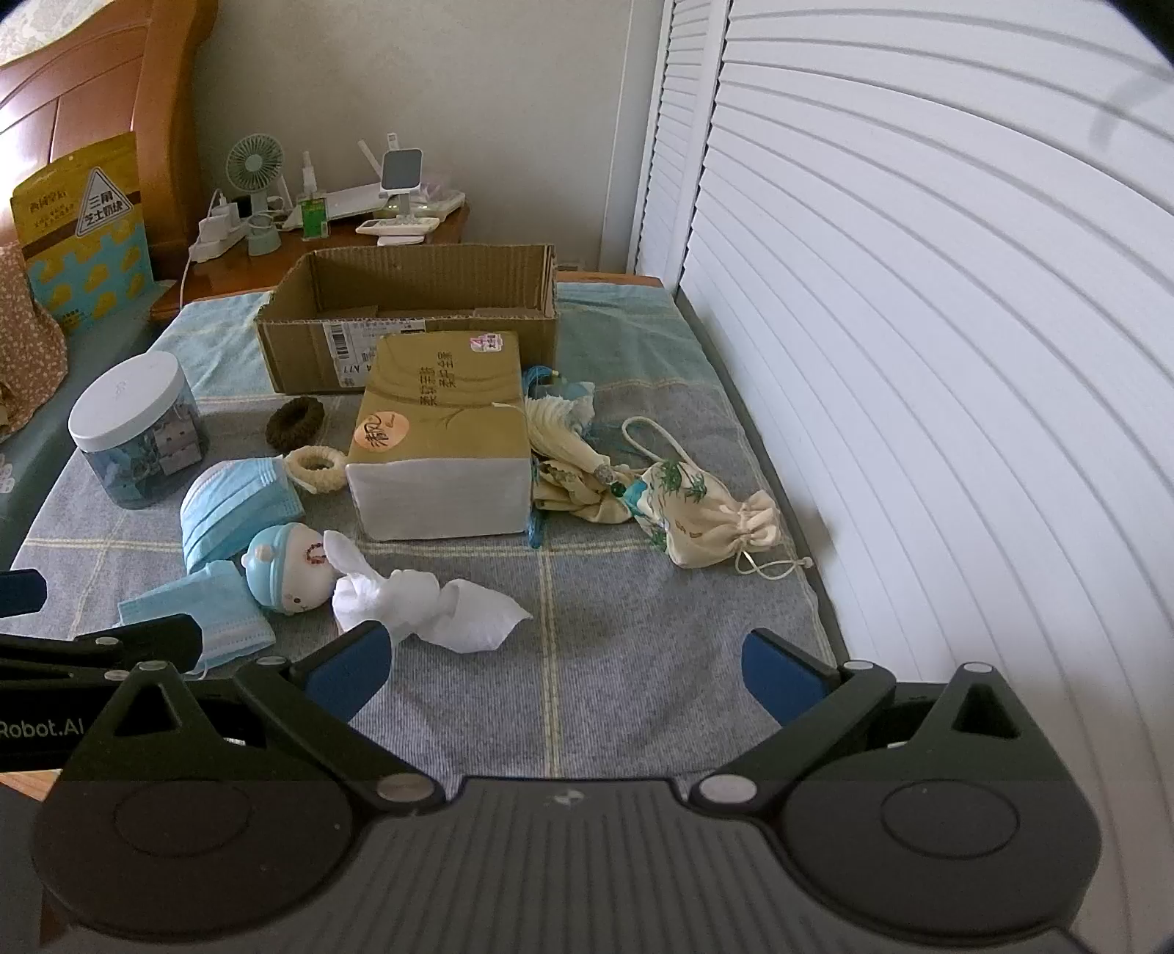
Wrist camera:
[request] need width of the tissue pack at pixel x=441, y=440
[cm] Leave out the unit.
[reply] 9.2
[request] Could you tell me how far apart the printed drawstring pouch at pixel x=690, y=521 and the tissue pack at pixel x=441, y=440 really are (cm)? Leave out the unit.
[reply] 13.7
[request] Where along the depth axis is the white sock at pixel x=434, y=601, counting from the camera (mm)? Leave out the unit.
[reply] 240
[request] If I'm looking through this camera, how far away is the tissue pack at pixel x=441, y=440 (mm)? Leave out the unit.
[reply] 270
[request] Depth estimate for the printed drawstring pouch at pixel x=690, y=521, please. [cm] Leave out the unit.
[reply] 29.0
